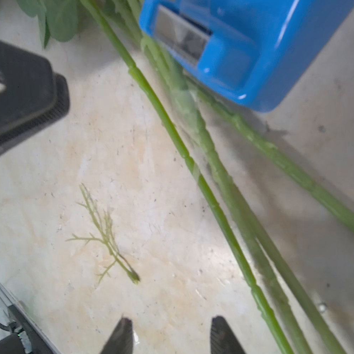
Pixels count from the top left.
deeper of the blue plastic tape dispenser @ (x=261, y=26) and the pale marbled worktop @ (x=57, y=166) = The pale marbled worktop
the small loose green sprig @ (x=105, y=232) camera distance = 204 mm
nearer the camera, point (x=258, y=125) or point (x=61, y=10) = Point (x=258, y=125)
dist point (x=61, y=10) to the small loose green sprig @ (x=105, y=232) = 159 mm
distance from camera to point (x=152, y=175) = 154 mm
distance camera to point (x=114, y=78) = 161 mm
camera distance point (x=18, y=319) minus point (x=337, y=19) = 351 mm
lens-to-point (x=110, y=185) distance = 187 mm
